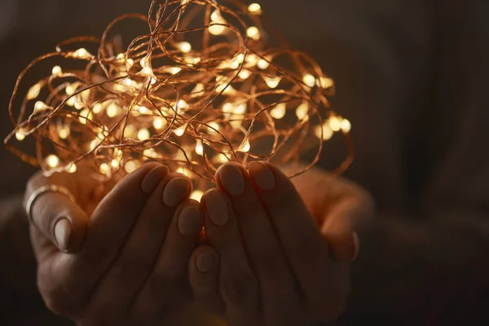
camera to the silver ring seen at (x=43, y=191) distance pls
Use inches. 12.5 inches
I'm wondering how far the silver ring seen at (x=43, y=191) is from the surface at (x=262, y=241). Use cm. 9.7 centimeters
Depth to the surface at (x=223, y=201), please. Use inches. 11.4 inches
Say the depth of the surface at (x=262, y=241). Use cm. 29.8 centimeters
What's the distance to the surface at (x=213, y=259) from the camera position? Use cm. 29.5 centimeters
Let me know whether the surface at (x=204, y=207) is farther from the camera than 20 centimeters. yes
